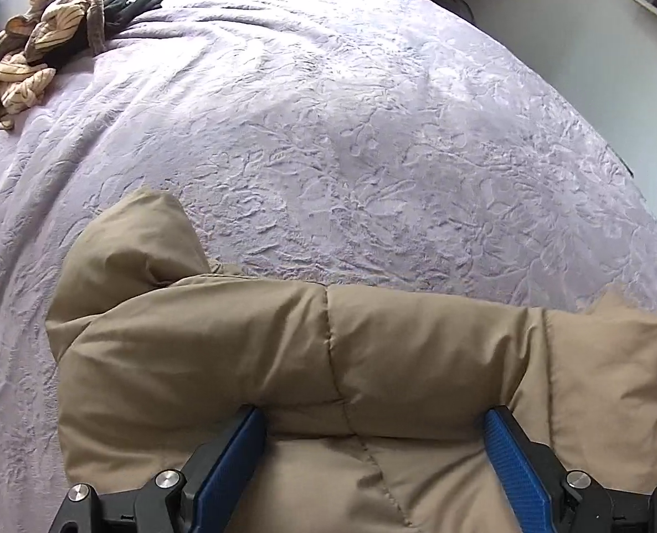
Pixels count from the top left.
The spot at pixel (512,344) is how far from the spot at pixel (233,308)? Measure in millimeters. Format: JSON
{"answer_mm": 104}

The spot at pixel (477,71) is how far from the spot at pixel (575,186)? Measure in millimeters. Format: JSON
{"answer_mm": 253}

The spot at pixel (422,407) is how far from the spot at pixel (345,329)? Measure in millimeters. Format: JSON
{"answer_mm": 40}

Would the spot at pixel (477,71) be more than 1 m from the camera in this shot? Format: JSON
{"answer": false}

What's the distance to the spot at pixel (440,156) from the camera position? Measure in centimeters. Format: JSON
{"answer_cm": 32.8}

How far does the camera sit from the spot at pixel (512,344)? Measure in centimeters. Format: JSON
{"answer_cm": 11.4}

